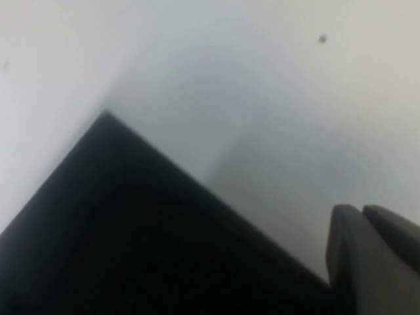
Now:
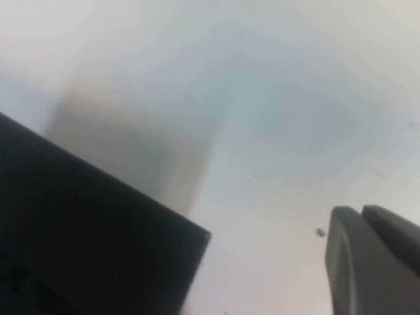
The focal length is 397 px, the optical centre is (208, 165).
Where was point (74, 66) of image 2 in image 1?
[240, 141]
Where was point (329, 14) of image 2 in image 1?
out of view
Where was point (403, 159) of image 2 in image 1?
out of view
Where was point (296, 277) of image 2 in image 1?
out of view
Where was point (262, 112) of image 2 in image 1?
out of view
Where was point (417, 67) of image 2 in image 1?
out of view
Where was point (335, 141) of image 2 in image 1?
out of view
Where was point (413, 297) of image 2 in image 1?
on the gripper
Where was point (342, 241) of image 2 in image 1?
on the gripper
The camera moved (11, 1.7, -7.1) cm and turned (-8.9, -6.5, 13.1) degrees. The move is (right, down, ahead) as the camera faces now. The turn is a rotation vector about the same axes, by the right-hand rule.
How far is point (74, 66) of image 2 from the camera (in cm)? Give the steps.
Same point in image 1: (240, 141)
Lens distortion: small
Corrected for the turn = (240, 141) rotated by (8.9, 6.5, -13.1) degrees = (273, 65)
Disparity in x = 273 - 74 = 199 px
Pixels from centre = 273 - 208 = 65 px
Depth = (focal length * move right - pixels from centre * move ahead) / disparity = (397 * 11 - 65 * (-7.1)) / 199 = (4367 - (-461.5)) / 199 = 4828.5 / 199 = 24.3 cm
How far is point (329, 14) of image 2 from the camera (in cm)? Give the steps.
Same point in image 1: out of view, so can't triangulate
Estimated depth ≈ 19.0 cm
